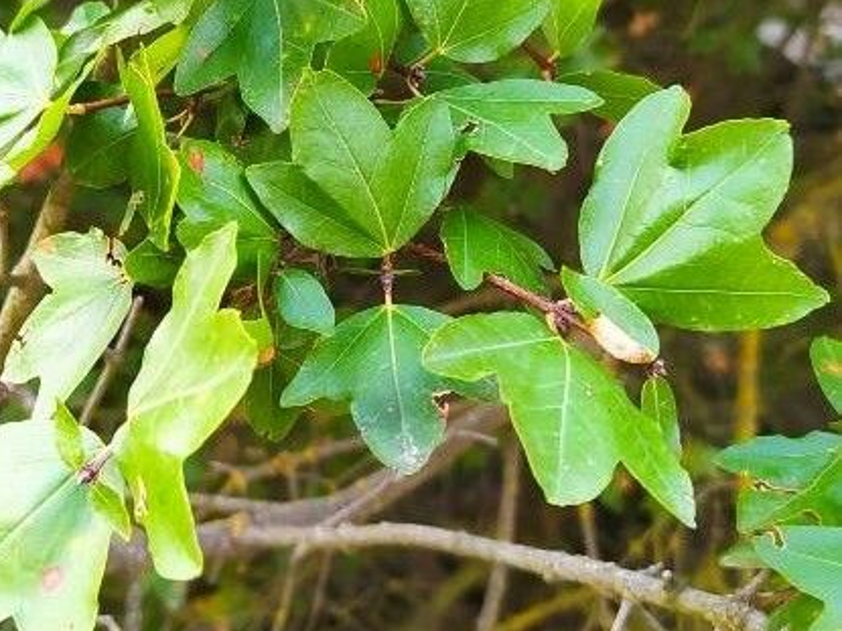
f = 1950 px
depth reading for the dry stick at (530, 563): 37.9 centimeters
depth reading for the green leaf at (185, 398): 26.7 centimeters
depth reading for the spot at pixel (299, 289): 30.2 centimeters
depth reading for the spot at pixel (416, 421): 29.4 centimeters
